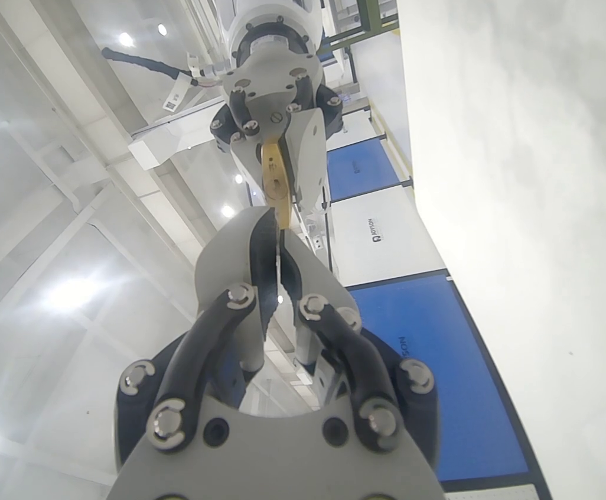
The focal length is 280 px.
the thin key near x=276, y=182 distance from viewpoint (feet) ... 0.5
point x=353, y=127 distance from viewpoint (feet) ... 16.7
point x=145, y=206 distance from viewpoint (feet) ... 12.0
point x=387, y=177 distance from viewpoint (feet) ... 12.7
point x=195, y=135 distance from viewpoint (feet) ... 11.5
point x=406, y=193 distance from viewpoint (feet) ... 11.6
